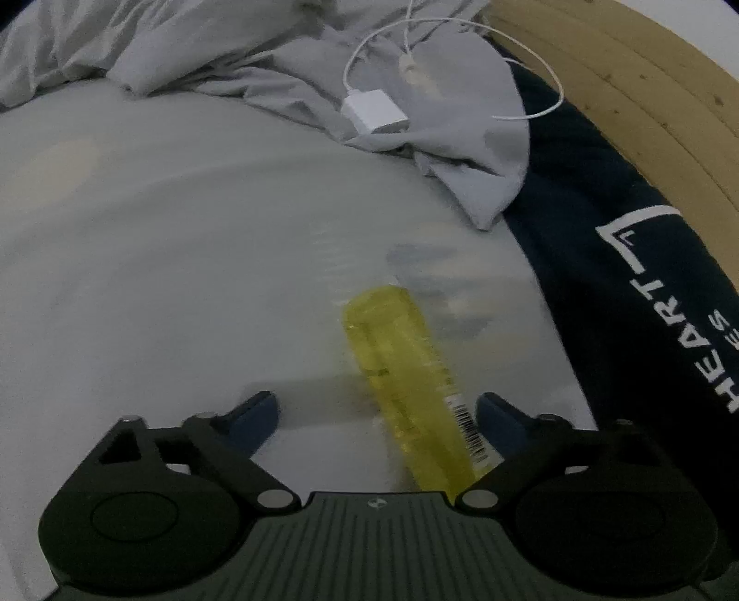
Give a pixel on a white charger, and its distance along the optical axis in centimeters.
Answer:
(374, 111), 26.5 centimeters

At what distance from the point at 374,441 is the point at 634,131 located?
0.53m

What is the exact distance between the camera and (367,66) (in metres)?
0.28

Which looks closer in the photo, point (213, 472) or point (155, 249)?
point (213, 472)

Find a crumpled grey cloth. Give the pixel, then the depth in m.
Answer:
(461, 139), 0.260 m

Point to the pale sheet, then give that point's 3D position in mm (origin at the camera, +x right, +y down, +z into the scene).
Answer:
(162,254), at (-104, -29, 138)

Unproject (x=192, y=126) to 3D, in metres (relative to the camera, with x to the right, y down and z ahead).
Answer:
(-0.140, -0.140, 0.197)

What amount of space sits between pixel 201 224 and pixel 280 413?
0.11 meters

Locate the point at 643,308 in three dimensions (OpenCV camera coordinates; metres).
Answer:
(0.182, -0.006, 0.190)

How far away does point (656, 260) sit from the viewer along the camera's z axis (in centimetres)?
20.2

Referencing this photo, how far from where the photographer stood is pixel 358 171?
23.6cm

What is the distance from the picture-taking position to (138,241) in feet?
0.44

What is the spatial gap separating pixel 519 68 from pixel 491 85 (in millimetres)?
95

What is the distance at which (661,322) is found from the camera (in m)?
0.18

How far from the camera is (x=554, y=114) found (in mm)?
287

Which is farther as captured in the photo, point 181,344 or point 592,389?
point 592,389

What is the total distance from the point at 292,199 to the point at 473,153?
0.16 m

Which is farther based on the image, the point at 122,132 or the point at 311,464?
the point at 122,132

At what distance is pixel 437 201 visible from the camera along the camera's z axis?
254 mm

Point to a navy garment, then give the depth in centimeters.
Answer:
(623, 278), 20.7 centimeters

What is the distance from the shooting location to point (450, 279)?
0.21 m

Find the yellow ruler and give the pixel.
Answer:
(406, 393)
